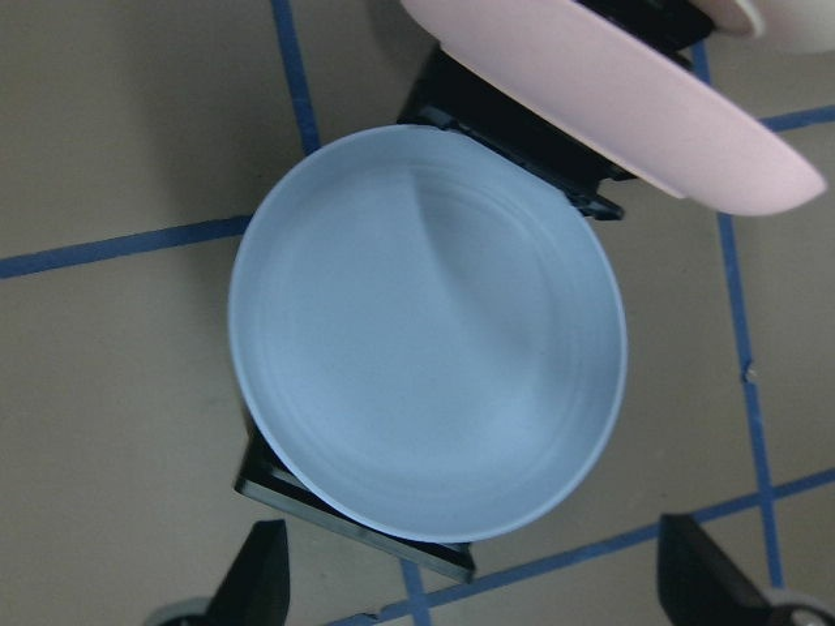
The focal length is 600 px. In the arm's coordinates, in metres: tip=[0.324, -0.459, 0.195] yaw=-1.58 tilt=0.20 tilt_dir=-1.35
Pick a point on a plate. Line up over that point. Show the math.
Plate: at (427, 331)
Going straight down, the gripper lands at: (388, 405)
Error right in the image ≈ 0.023 m
Error up in the image ≈ 0.037 m
Image right, in the arm's axes = (cos(yaw), sin(yaw)) = (cos(-1.58), sin(-1.58)) = (-0.009, -1.000)
Image up, in the arm's axes = (-sin(yaw), cos(yaw)) = (1.000, -0.009)
Move = error right * image right + error up * image up = 0.023 * (-0.009, -1.000) + 0.037 * (1.000, -0.009) = (0.037, -0.023) m
Target = tip + move = (0.324, -0.459) + (0.037, -0.023) = (0.361, -0.482) m
Length of the move = sqrt(0.037^2 + (-0.023)^2) = 0.044 m
Lined up already (within 0.02 m)? 0.044 >= 0.02, so no
